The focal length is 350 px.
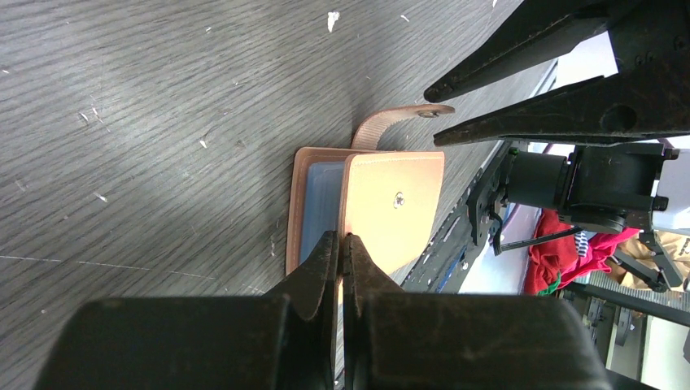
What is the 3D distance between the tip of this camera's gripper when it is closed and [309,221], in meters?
0.017

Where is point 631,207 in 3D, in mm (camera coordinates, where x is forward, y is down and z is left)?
(314, 9, -258)

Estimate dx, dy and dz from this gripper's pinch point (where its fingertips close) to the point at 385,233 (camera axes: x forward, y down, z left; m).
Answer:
(0.029, 0.001, -0.023)

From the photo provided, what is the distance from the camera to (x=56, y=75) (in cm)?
8.5

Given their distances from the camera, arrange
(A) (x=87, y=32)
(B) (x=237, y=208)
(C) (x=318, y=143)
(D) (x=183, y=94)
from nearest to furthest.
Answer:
(A) (x=87, y=32) < (D) (x=183, y=94) < (B) (x=237, y=208) < (C) (x=318, y=143)

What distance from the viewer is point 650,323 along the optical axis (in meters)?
2.997

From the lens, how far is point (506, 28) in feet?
0.408

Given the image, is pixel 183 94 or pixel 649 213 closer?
pixel 183 94

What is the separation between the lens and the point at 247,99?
12.9 cm

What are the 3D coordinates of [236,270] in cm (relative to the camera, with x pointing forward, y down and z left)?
(14.1, 3.0, 4.4)

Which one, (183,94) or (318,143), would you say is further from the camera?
(318,143)

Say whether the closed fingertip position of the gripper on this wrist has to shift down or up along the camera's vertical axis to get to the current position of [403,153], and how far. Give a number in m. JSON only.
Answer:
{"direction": "up", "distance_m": 0.039}

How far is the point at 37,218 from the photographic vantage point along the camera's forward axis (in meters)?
0.088

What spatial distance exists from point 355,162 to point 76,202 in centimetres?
8.9

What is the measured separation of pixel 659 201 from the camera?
11.97 inches

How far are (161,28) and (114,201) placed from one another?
53 mm

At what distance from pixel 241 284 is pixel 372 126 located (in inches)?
4.08

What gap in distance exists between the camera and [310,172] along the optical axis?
0.505 feet

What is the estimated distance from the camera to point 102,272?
10.2cm

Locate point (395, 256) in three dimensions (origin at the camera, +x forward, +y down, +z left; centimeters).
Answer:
(19.7, 3.3, -2.9)

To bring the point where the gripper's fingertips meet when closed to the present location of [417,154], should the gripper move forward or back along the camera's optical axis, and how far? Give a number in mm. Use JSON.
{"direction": "forward", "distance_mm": 34}

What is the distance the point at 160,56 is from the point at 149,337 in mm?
97

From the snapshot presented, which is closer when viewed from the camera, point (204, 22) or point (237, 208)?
point (204, 22)

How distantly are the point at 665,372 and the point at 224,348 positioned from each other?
4.094m

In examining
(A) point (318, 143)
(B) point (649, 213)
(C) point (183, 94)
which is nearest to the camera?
(C) point (183, 94)

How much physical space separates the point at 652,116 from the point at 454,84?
0.235ft

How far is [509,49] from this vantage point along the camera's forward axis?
126 millimetres
